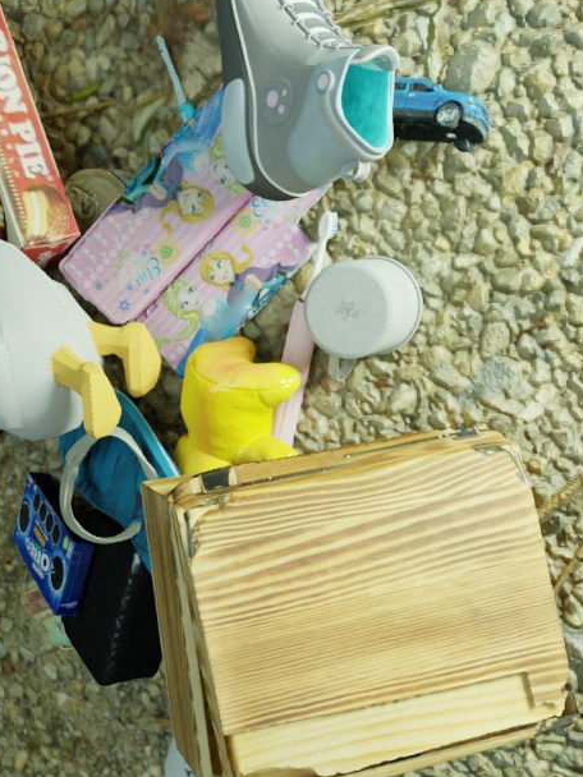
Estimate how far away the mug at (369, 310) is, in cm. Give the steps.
Edges: (311, 337), (415, 278)
Real span: about 10.0 cm
Span in pixels = sqrt((415 - 311)^2 + (337 - 278)^2) = 120 px
Focal length: about 1170 px
Distance = focal length * real span / span in pixels = 1170 * 10.0 / 120 = 97.5 cm
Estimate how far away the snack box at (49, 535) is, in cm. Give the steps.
Edges: (29, 473), (72, 616)
Real span: about 14.8 cm
Span in pixels = sqrt((72 - 29)^2 + (616 - 473)^2) = 149 px
Distance = focal length * real span / span in pixels = 1170 * 14.8 / 149 = 116.2 cm
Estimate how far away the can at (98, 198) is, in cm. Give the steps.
Edges: (78, 225), (133, 173)
Real span: about 7.2 cm
Span in pixels = sqrt((133 - 78)^2 + (225 - 173)^2) = 76 px
Distance = focal length * real span / span in pixels = 1170 * 7.2 / 76 = 110.8 cm
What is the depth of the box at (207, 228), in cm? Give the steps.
Edges: (325, 189), (166, 362)
Real span: about 20.8 cm
Span in pixels = sqrt((325 - 166)^2 + (362 - 189)^2) = 235 px
Distance = focal length * real span / span in pixels = 1170 * 20.8 / 235 = 103.6 cm
